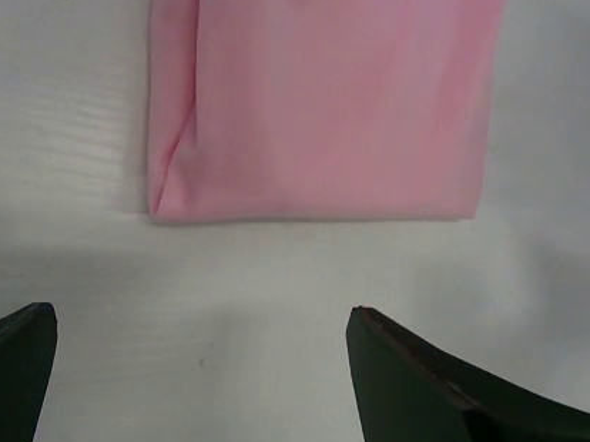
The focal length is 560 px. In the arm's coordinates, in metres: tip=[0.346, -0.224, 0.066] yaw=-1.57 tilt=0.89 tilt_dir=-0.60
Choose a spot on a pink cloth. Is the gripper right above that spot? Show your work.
Pink cloth: at (325, 32)
Spot straight below the gripper: (125, 284)
Offset right in the image ≈ 0.059 m
Offset up in the image ≈ 0.082 m
Image right, in the arm's axes = (cos(yaw), sin(yaw)) = (cos(-1.57), sin(-1.57)) = (0.001, -1.000)
Image up, in the arm's axes = (-sin(yaw), cos(yaw)) = (1.000, 0.001)
Move = offset right · image right + offset up · image up = 0.059 · (0.001, -1.000) + 0.082 · (1.000, 0.001) = (0.082, -0.059) m
Target = tip + move = (0.346, -0.224) + (0.082, -0.059) = (0.428, -0.283) m
Length of the move = √(0.082² + (-0.059)²) = 0.101 m
Lined up (within 0.02 m)? 0.101 ≥ 0.02, so no
